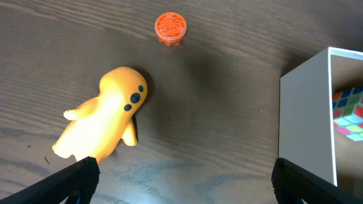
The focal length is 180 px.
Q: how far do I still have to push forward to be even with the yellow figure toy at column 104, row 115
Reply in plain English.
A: Projected onto the approach axis, the distance from the fingertips to the yellow figure toy at column 104, row 115 comes to 119 mm.
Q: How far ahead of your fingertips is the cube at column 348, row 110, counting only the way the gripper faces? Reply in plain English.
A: The along-axis distance from the fingertips to the cube at column 348, row 110 works out to 153 mm.
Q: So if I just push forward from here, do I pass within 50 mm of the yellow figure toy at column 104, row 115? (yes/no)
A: no
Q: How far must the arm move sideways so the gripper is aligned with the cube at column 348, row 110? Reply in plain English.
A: The lateral move that lines the hand up with the cube at column 348, row 110 is 232 mm right.
